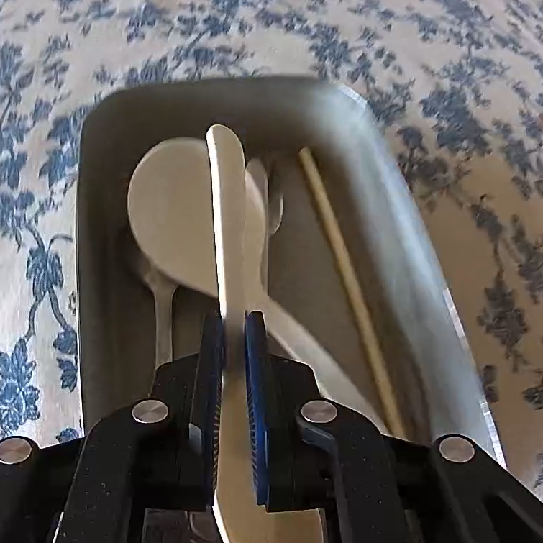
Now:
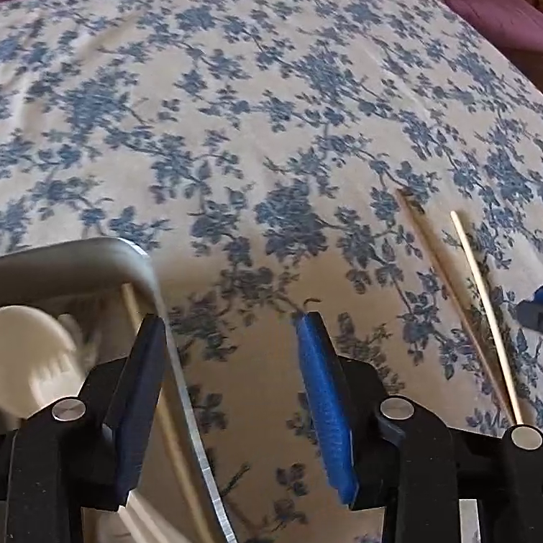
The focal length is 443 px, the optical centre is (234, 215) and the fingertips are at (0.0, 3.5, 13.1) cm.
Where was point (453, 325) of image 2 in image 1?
out of view
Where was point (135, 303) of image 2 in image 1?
[317, 172]
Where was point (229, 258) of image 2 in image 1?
[404, 143]
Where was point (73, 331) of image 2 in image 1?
[261, 182]
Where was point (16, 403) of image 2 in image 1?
[180, 259]
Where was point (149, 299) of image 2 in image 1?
[338, 164]
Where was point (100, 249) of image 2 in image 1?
[293, 92]
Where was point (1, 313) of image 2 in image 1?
[170, 147]
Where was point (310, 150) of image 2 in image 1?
[459, 64]
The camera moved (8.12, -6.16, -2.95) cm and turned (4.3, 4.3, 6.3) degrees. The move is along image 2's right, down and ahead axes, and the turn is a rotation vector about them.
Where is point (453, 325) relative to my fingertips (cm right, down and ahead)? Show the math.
Same point in image 1: out of view, so can't triangulate
Depth by eye ~ 26.6 cm
Right of the camera ~ 14.8 cm
Down from the camera ~ 7.4 cm
From the fingertips = (right, down, depth) - fingertips = (14.8, 7.4, 26.6) - (0.0, 3.5, 13.1) = (14.8, 3.9, 13.5) cm
Between the fingers? no
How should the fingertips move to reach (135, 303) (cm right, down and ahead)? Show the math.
Same point in image 1: (317, 172)
Lens distortion: small
Without the rotation = (317, 172) rotated by (-4.3, -4.3, -6.3) degrees = (279, 199)
Parallax in x = 279 - 135 = 144 px
Pixels from centre = 279 - 234 = 45 px
Depth = (focal length * move right - pixels from centre * move ahead) / parallax = (443 * 8.12 - 45 * (-2.95)) / 144 = (3597.16 - (-132.75)) / 144 = 3729.91 / 144 = 25.9 cm
Right of the camera ~ -5.9 cm
Down from the camera ~ 5.3 cm
From the fingertips = (right, down, depth) - fingertips = (-5.9, 5.3, 25.9) - (0.0, 3.5, 13.1) = (-5.9, 1.8, 12.8) cm
Between the fingers? no
